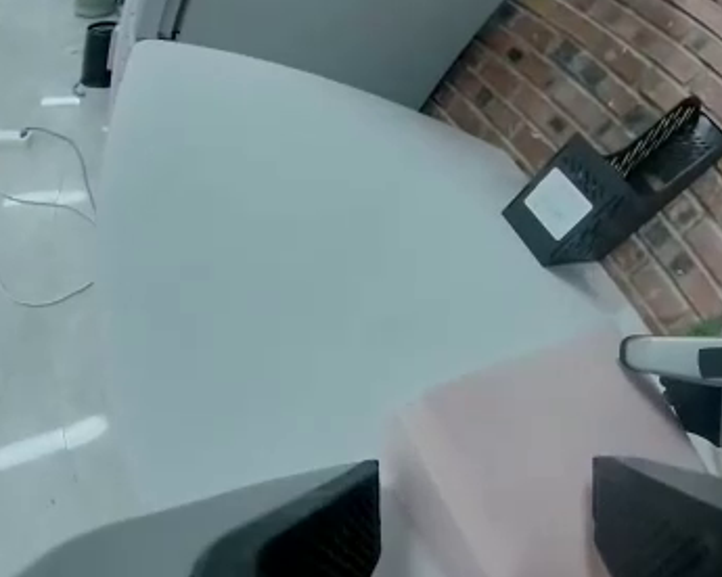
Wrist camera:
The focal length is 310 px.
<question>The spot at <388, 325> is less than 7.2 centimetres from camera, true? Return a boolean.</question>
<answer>false</answer>
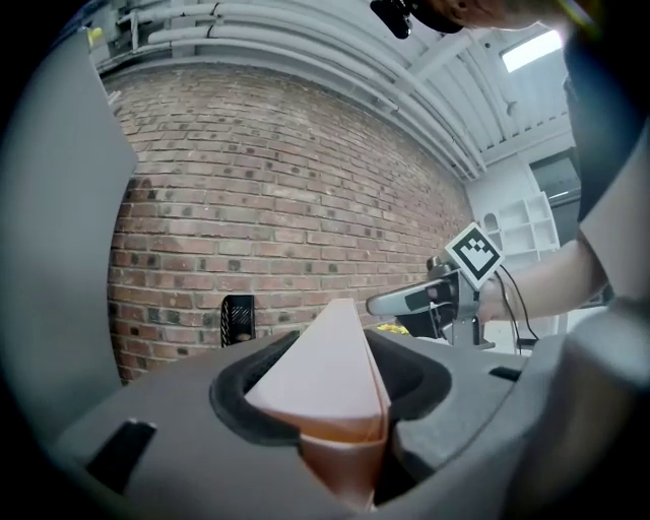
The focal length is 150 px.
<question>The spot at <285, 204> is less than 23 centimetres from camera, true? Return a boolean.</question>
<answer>false</answer>
